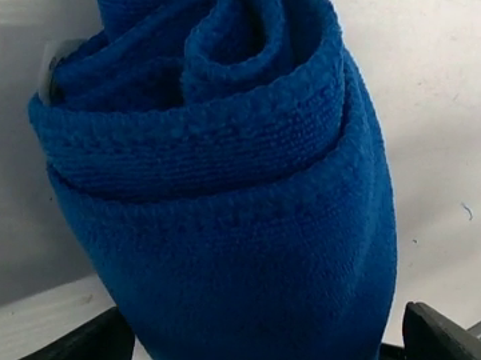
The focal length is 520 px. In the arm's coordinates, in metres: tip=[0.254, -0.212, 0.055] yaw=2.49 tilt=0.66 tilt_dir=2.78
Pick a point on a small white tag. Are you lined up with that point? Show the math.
Small white tag: pixel (56, 51)
Where the gripper would land if it went straight down: (192, 227)
Error right in the image ~ -0.029 m
Error up in the image ~ 0.067 m
Image right, in the arm's axes = (cos(yaw), sin(yaw)) = (cos(2.49), sin(2.49)) = (-0.795, 0.606)
Image up, in the arm's axes = (-sin(yaw), cos(yaw)) = (-0.606, -0.795)
Move = error right * image right + error up * image up = -0.029 * (-0.795, 0.606) + 0.067 * (-0.606, -0.795) = (-0.018, -0.071) m
Target = tip + move = (0.254, -0.212) + (-0.018, -0.071) = (0.236, -0.283) m
Length of the move = sqrt((-0.018)**2 + (-0.071)**2) = 0.073 m
Lined up (within 0.02 m)? 0.073 >= 0.02, so no
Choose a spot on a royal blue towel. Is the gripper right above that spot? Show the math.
Royal blue towel: pixel (207, 131)
Where the gripper would land if it went straight down: (192, 227)
Error right in the image ~ -0.022 m (as if seen from straight overhead; perspective puts the point's pixel right of the landing spot)
Error up in the image ~ 0.070 m
Image right, in the arm's axes = (cos(yaw), sin(yaw)) = (cos(2.49), sin(2.49)) = (-0.795, 0.606)
Image up, in the arm's axes = (-sin(yaw), cos(yaw)) = (-0.606, -0.795)
Move = error right * image right + error up * image up = -0.022 * (-0.795, 0.606) + 0.070 * (-0.606, -0.795) = (-0.025, -0.069) m
Target = tip + move = (0.254, -0.212) + (-0.025, -0.069) = (0.229, -0.281) m
Length of the move = sqrt((-0.025)**2 + (-0.069)**2) = 0.073 m
Lined up (within 0.02 m)? 0.073 >= 0.02, so no
